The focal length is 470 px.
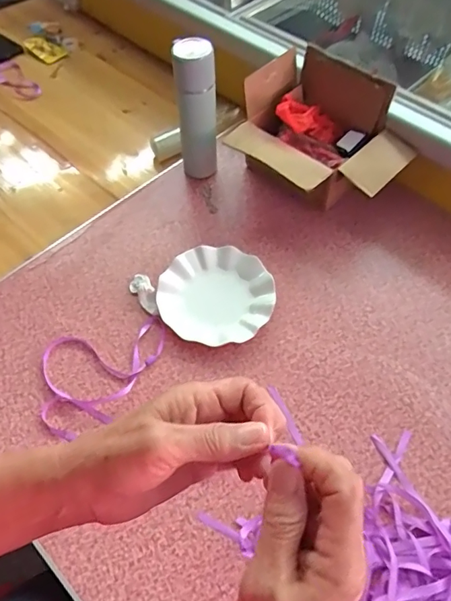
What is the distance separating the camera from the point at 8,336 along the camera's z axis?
729mm

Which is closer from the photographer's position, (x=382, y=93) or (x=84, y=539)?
(x=84, y=539)

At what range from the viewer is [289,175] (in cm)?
76.1

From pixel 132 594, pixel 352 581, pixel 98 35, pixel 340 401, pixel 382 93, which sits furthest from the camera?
pixel 98 35

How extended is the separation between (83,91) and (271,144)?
57.4 centimetres

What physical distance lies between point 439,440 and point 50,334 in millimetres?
592

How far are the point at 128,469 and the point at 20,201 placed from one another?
82.6cm

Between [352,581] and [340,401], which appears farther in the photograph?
[340,401]

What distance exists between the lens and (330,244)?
81.5 centimetres

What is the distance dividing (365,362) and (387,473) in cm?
16.0

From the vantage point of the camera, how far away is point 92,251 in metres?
0.821

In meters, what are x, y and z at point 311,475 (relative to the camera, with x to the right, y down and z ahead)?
(0.047, 0.096, 0.254)

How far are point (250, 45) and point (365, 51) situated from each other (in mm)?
507

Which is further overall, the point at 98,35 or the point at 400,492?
the point at 98,35

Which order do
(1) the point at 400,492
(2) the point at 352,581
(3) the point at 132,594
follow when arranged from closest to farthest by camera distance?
(2) the point at 352,581, (3) the point at 132,594, (1) the point at 400,492

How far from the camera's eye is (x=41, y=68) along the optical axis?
1.156 meters

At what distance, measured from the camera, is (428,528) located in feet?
1.873

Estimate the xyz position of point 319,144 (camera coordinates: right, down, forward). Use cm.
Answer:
(17.2, -28.7, 85.3)

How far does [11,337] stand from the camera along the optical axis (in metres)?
0.729

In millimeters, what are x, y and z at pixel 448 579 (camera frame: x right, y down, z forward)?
(254, 319, 531)

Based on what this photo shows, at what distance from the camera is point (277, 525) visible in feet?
0.820

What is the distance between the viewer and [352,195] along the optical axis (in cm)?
85.9

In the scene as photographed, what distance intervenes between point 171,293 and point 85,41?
88.5cm
